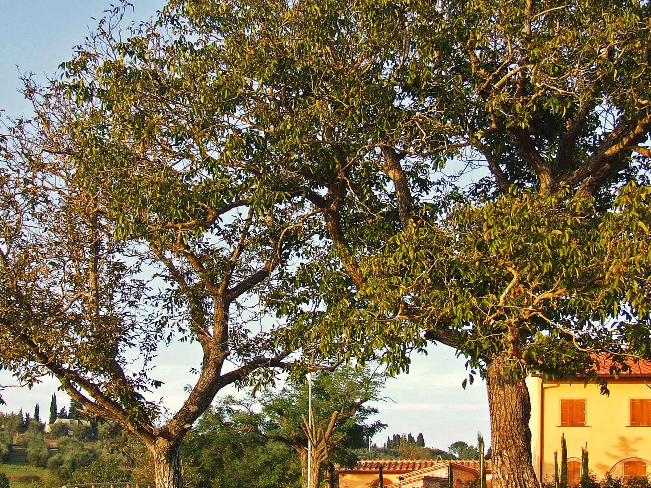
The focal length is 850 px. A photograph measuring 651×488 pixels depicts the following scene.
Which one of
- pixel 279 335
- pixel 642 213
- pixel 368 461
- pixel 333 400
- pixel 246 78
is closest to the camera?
pixel 642 213

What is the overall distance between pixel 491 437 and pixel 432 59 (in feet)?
24.5

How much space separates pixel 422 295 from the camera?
14907 millimetres

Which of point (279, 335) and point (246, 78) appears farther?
point (279, 335)

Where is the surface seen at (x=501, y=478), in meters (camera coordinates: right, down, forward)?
(3.33, 4.43, 16.27)

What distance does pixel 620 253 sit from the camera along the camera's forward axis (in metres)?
12.7

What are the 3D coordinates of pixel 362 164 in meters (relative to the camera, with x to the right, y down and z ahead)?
(0.79, -1.74, 18.43)

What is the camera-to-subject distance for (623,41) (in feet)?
50.4

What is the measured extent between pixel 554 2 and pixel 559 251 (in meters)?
5.79

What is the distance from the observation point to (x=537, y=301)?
13.7 meters

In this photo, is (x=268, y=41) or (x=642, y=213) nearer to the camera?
(x=642, y=213)

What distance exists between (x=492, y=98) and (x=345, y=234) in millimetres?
4449

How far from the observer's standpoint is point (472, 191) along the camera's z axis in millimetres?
20004

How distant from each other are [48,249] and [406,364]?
28.5 feet

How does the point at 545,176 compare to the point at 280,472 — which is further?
the point at 280,472

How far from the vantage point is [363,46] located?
1654 centimetres

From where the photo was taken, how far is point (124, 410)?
1957 centimetres

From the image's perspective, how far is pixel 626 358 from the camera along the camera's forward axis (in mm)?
15197

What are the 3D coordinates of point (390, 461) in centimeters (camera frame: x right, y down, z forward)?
(433, 1453, 5727)

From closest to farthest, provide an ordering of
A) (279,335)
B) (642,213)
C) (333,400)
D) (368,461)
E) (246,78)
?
1. (642,213)
2. (246,78)
3. (279,335)
4. (333,400)
5. (368,461)

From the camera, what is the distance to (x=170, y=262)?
19.6 m

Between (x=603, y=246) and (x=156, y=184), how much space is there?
8.46 m

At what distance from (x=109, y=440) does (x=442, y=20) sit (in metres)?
14.3
